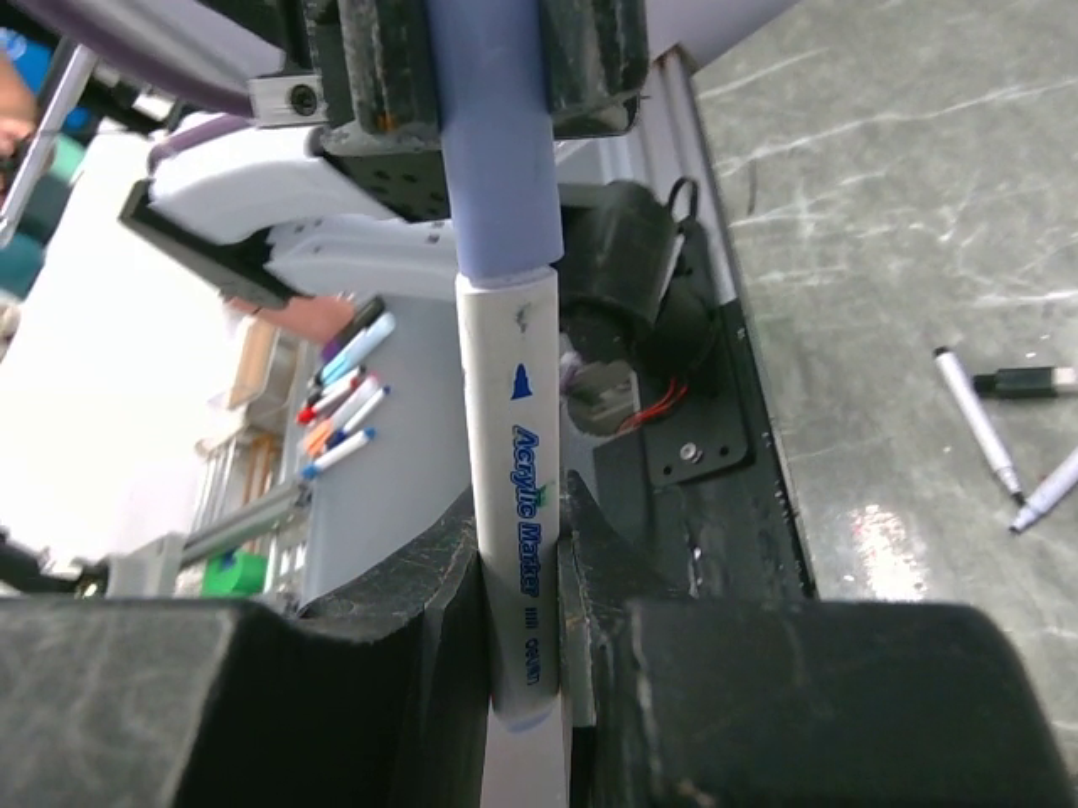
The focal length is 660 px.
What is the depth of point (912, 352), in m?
0.360
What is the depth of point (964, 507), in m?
0.318
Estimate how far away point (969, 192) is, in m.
0.371
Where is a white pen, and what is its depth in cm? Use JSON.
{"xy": [952, 371], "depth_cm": 33.6}
